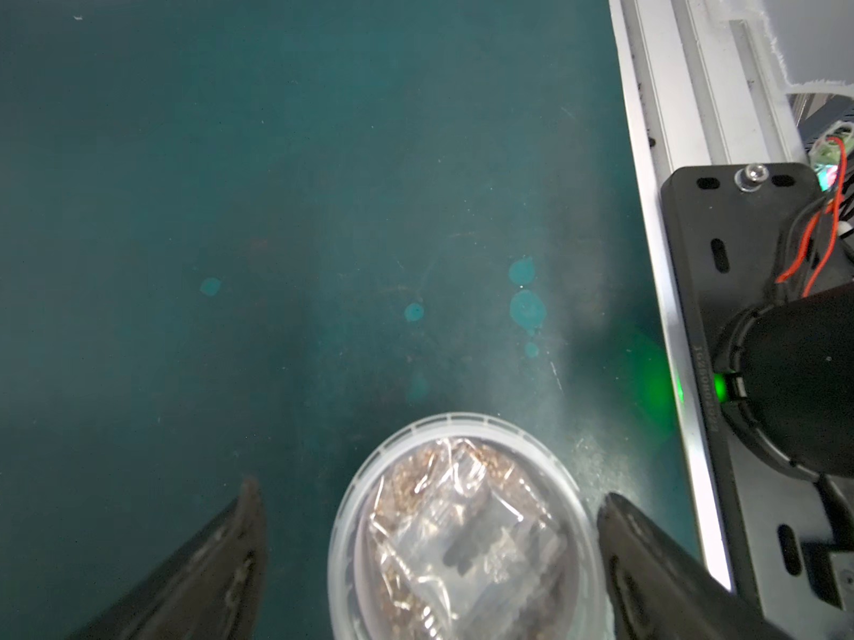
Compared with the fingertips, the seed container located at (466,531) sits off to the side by 0.9 centimeters to the right.
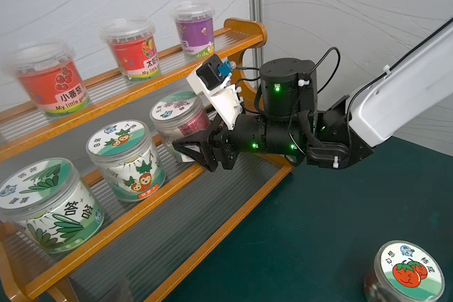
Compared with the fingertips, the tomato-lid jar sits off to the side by 21.4 centimeters to the right.
